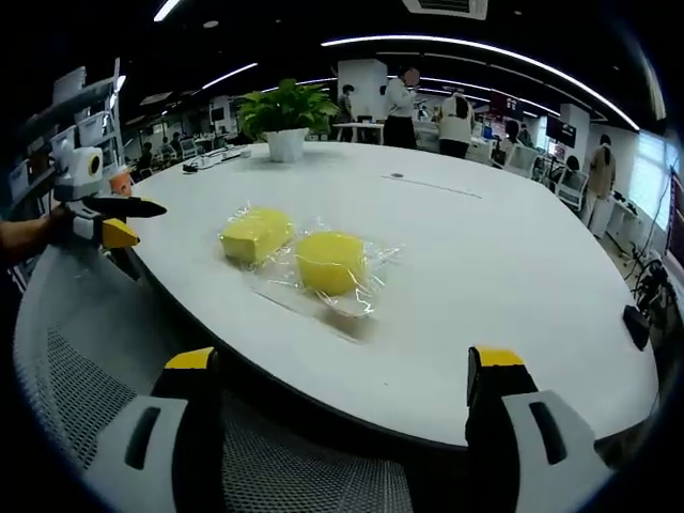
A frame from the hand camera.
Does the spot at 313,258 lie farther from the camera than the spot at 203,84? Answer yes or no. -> no
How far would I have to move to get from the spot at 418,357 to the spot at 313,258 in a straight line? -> 14.2cm
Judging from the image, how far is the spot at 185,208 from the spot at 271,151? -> 42.2cm
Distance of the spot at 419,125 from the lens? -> 267.3cm
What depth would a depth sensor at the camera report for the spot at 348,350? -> 18.7cm
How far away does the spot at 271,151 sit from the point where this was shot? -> 76.6cm
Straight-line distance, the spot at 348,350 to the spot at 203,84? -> 728.3cm
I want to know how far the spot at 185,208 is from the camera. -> 47.5cm
